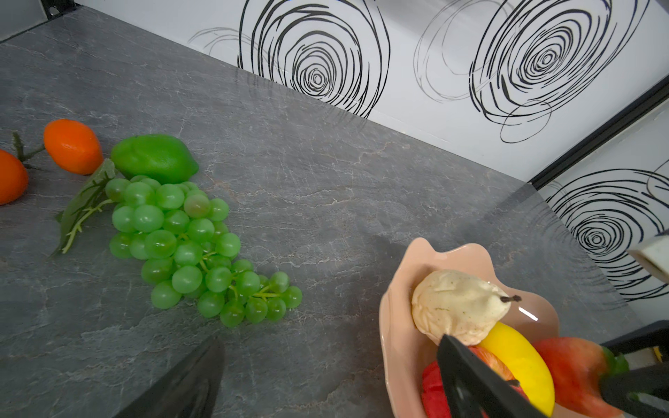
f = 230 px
Q: Would the red apple seen at column 577, row 360 be left of centre in a horizontally flipped copy of this image?
A: yes
Q: Would the yellow lemon seen at column 505, row 341 have to move leftward in the picture to reach its centre?
A: yes
Q: Which direction, left or right, do you sweep the red apple seen at column 577, row 360 to get it closer to the gripper, as the camera sees it?
A: left
